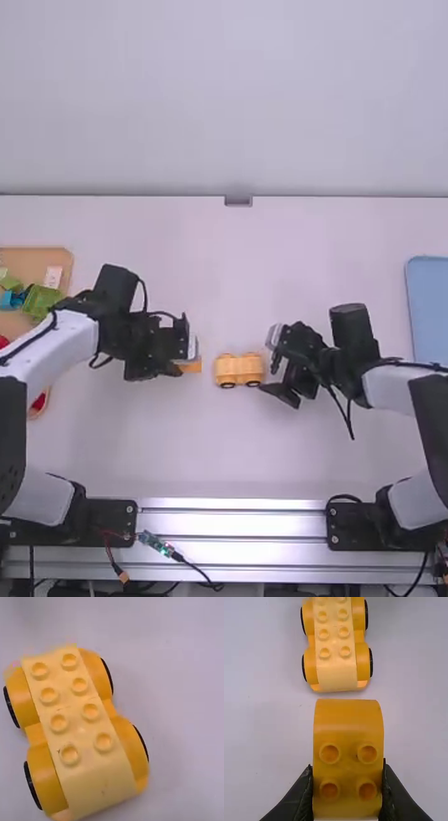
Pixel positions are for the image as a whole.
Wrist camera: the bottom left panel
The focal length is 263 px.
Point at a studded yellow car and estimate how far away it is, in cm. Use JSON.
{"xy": [77, 734], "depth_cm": 12.1}
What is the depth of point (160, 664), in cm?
18.9
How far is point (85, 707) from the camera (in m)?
0.13
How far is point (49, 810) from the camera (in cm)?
11.9
